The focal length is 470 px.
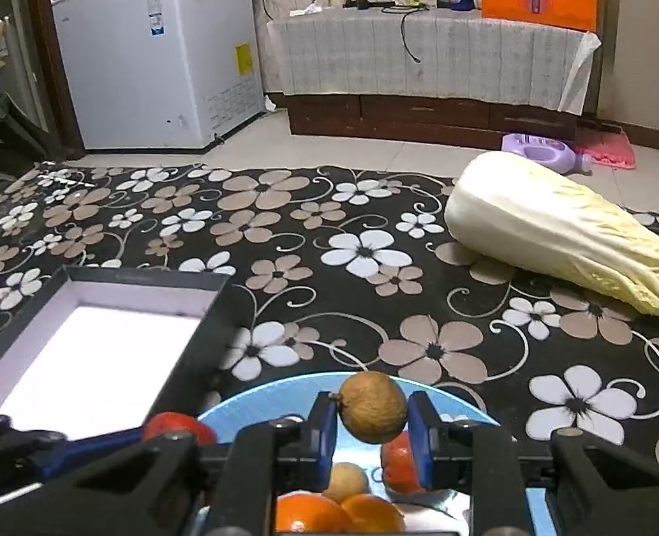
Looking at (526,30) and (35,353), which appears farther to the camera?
(526,30)

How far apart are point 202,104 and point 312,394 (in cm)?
183.4

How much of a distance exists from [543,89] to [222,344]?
154.8cm

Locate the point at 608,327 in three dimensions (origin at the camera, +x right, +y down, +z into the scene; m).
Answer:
(0.203, 0.042, 0.302)

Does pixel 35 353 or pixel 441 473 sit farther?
pixel 35 353

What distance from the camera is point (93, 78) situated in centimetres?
189.2

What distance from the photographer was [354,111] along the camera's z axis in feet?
5.939

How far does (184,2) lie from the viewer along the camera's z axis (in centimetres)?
157.4

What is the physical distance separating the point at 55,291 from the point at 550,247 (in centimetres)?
40.3

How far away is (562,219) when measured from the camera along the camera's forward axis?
0.315 m

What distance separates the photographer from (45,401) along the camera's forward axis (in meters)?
0.297

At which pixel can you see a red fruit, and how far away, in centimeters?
(400, 466), 20.6 centimeters

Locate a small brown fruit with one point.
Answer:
[373, 405]

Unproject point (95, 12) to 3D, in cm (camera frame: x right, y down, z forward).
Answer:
(-104.1, -111.6, 167.2)

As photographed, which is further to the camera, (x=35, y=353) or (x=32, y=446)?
(x=35, y=353)

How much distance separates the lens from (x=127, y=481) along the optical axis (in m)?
0.072

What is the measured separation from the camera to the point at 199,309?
0.352 metres

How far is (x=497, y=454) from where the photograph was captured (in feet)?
0.256

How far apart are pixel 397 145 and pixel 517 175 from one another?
4.902 feet
